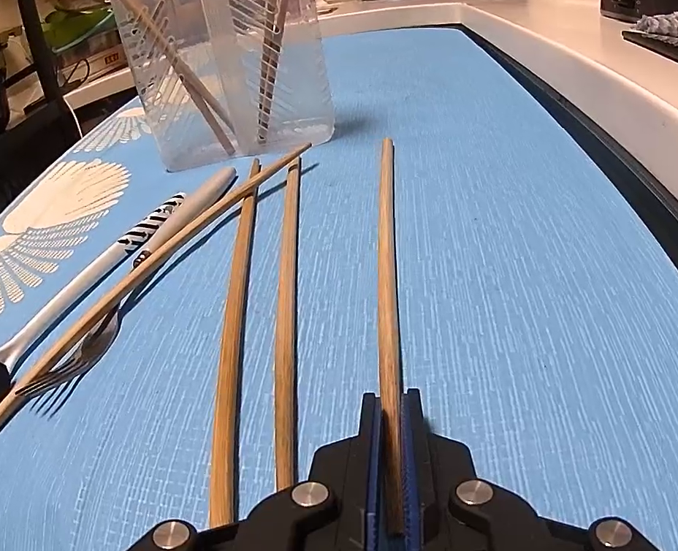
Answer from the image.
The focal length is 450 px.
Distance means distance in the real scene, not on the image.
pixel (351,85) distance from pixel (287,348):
35.2 centimeters.
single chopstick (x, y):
(387,274)
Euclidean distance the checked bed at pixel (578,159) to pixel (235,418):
Not in frame.
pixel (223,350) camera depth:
15.9 centimeters.
